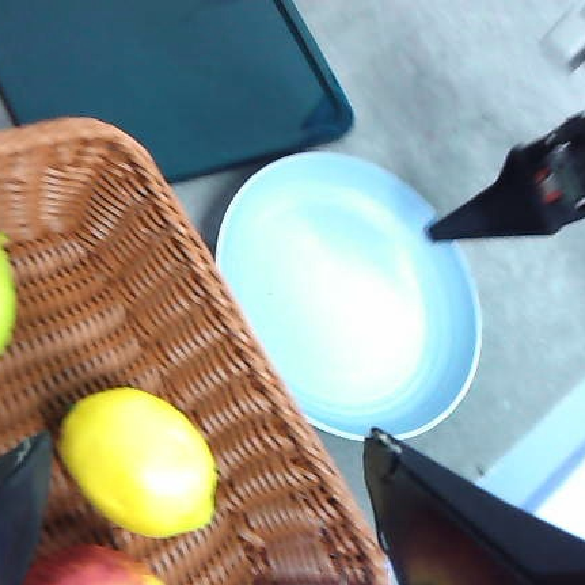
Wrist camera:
Prompt: Is the light blue plate @ column 360, row 306 farther from the camera than the basket, or is it the other way around?
a: the basket
b: the light blue plate
Response: b

Prompt: What's the minimum gripper opening that fits around the lemon @ column 132, row 451?
a: 0.6 inches
b: 2.2 inches
c: 1.1 inches
Response: b

